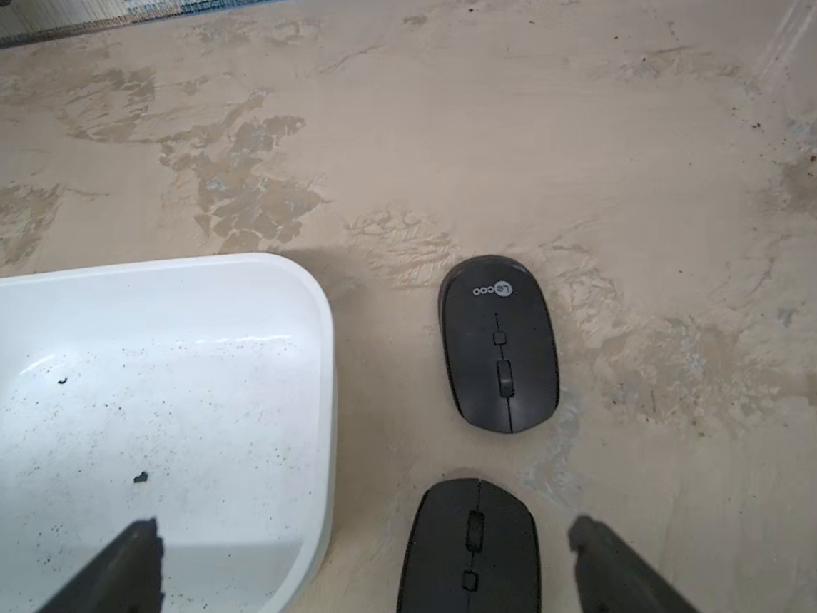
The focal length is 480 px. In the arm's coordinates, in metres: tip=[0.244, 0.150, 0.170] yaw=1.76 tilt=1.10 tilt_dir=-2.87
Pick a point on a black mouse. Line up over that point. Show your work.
Black mouse: at (468, 595)
Where the gripper would land: (421, 607)
Gap right in the picture ≈ 0.020 m
Gap up in the picture ≈ 0.004 m
Picture right, in the arm's axes = (cos(yaw), sin(yaw)) = (cos(1.76), sin(1.76)) = (-0.188, 0.982)
Picture up, in the arm's axes = (-sin(yaw), cos(yaw)) = (-0.982, -0.188)
Move = gap right × picture right + gap up × picture up = 0.020 × (-0.188, 0.982) + 0.004 × (-0.982, -0.188) = (-0.008, 0.019) m
New position = tip + move = (0.244, 0.150) + (-0.008, 0.019) = (0.236, 0.169) m
Distance to move = √((-0.008)² + 0.019²) = 0.021 m
Lined up before moving (within 0.02 m)? 0.021 ≥ 0.02, so no
